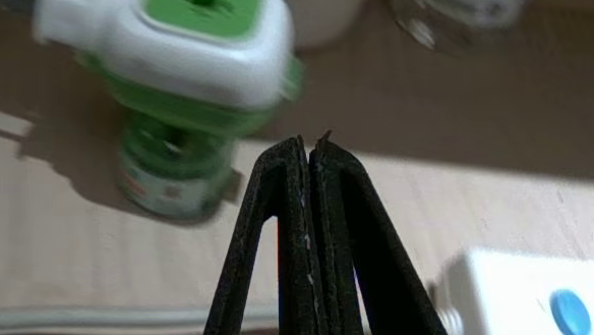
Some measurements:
The depth of the spot at pixel <199, 213> is 25.3 centimetres.
The distance between the lens and the spot at pixel <457, 71> is 36.5 centimetres.
The spot at pixel <21, 108> has a depth from the camera of 26.7 centimetres.
Relative to the camera, the spot at pixel <584, 203> sits at a depth of 32.2 centimetres.
The image puts the spot at pixel <500, 88> at a depth of 36.6 centimetres.
